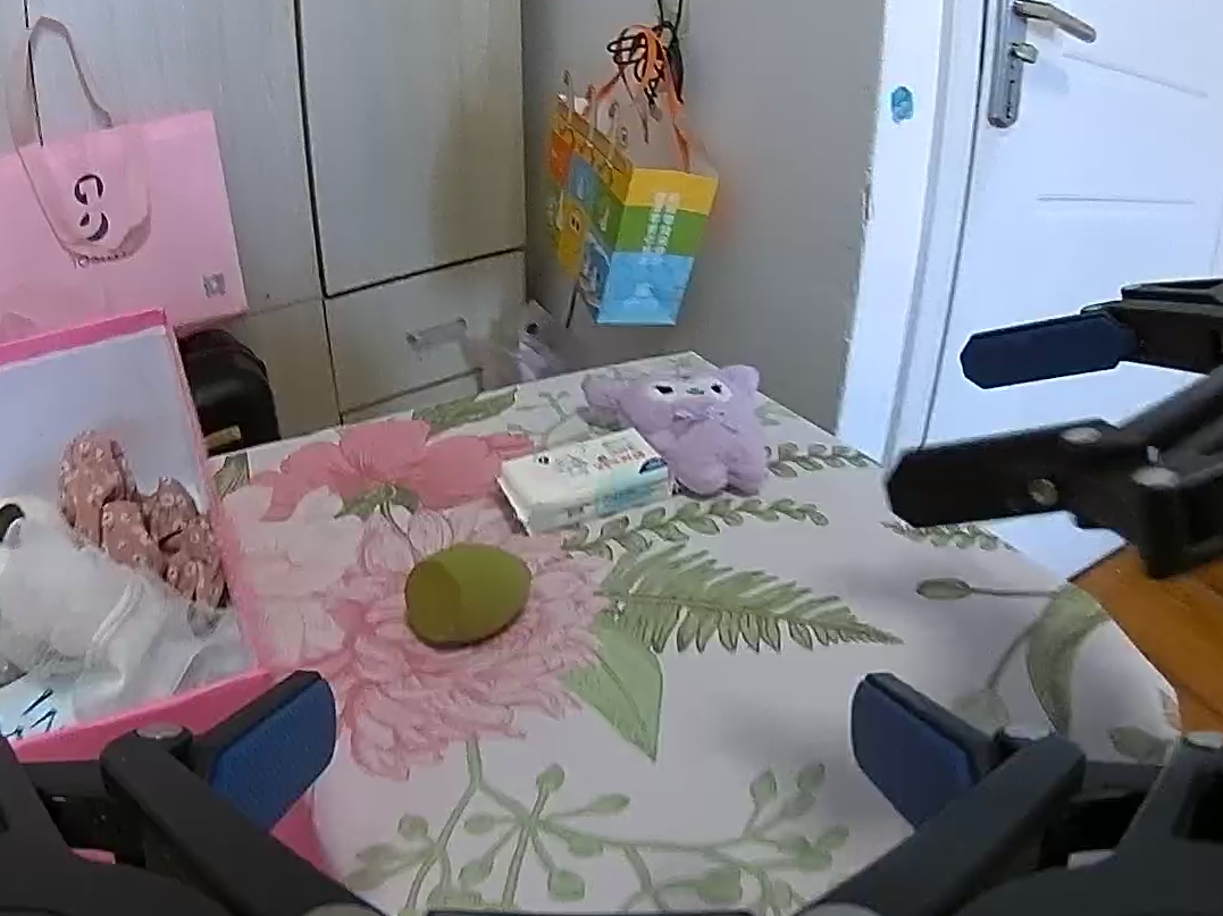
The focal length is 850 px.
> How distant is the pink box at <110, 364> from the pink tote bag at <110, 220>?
573 millimeters
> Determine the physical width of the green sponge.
51 millimeters
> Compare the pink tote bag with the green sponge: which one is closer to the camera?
the green sponge
